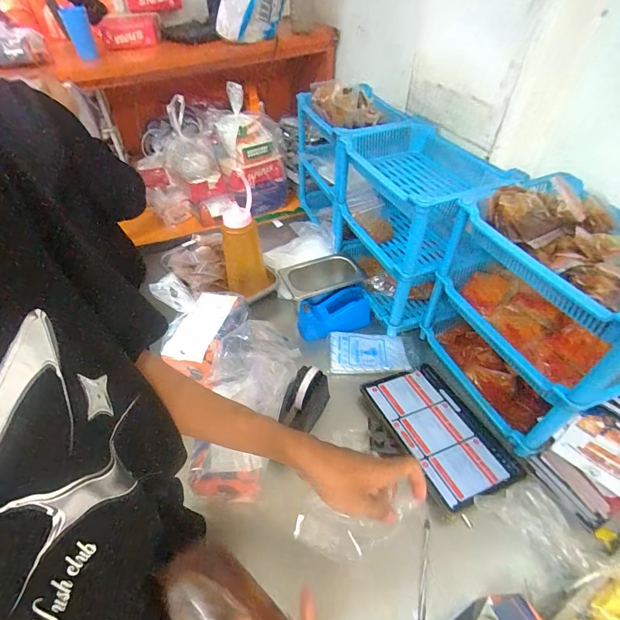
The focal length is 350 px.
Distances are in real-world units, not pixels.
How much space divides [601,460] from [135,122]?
1.487 m

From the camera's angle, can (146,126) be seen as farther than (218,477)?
Yes

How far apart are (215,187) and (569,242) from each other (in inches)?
34.40

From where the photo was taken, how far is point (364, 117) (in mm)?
747

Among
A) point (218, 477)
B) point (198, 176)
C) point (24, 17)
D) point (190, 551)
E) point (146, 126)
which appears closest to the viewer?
point (190, 551)

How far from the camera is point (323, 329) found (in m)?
0.764

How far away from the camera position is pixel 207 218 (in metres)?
1.054

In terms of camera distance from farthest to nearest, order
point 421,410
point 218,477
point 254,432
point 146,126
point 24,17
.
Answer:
point 24,17, point 146,126, point 421,410, point 218,477, point 254,432

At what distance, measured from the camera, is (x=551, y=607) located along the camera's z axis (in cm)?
43.5

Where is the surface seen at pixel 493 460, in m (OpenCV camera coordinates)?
(0.291, 0.244, 0.579)

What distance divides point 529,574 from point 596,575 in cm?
7.2

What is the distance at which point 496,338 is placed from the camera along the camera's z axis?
0.551 metres

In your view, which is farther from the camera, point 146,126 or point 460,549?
point 146,126

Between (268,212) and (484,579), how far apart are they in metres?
0.975

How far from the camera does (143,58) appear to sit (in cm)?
112.0

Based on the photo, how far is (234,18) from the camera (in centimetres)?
105.5

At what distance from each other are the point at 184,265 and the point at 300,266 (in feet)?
0.950

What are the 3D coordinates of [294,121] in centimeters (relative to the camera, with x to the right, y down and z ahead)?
(-6.0, -63.1, 125.5)

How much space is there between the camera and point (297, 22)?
1129 mm

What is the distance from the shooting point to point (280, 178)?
1084 mm

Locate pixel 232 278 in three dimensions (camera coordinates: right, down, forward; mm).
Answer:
(-183, -69, 813)

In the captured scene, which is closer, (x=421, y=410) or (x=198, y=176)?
(x=421, y=410)

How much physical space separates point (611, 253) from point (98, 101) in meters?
1.448
